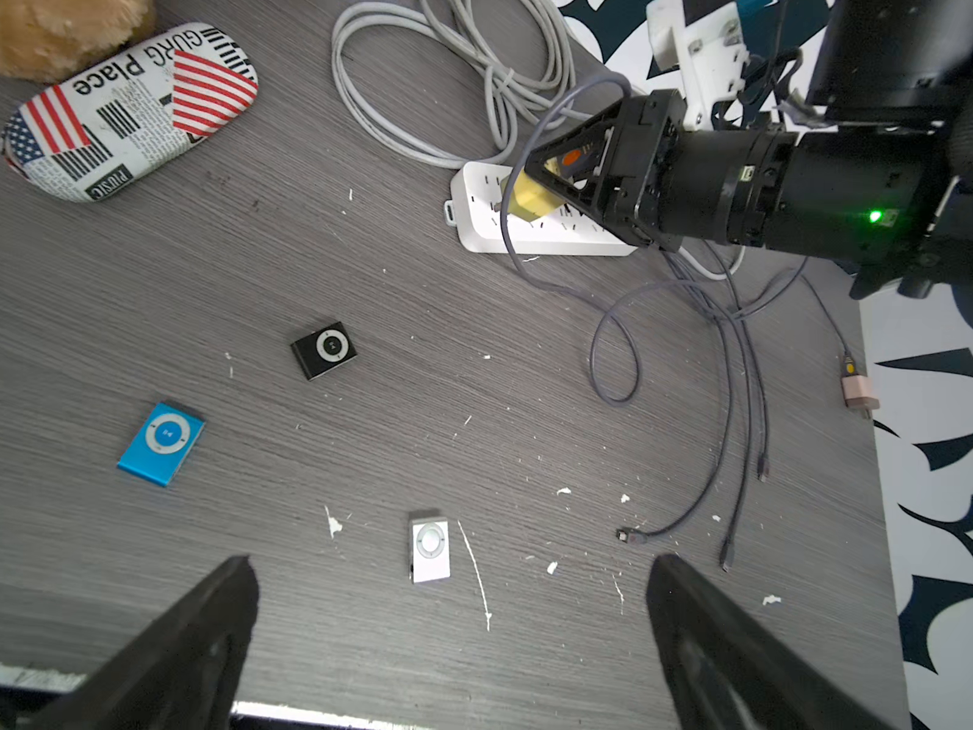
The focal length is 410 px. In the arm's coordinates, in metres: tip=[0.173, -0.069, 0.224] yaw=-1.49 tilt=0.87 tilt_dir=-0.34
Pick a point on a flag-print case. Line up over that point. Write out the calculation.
Flag-print case: at (127, 112)
Going straight down, the gripper lands at: (307, 520)
Gap right in the image ≈ -0.138 m
Gap up in the image ≈ 0.230 m
Image right, in the arm's axes = (cos(yaw), sin(yaw)) = (cos(-1.49), sin(-1.49)) = (0.081, -0.997)
Image up, in the arm's axes = (-sin(yaw), cos(yaw)) = (0.997, 0.081)
Move = gap right × image right + gap up × image up = -0.138 × (0.081, -0.997) + 0.230 × (0.997, 0.081) = (0.218, 0.156) m
Goal = tip + move = (0.173, -0.069) + (0.218, 0.156) = (0.391, 0.087) m
Length of the move = √(0.218² + 0.156²) = 0.268 m
Lined up before the move (within 0.02 m)? 0.268 ≥ 0.02, so no
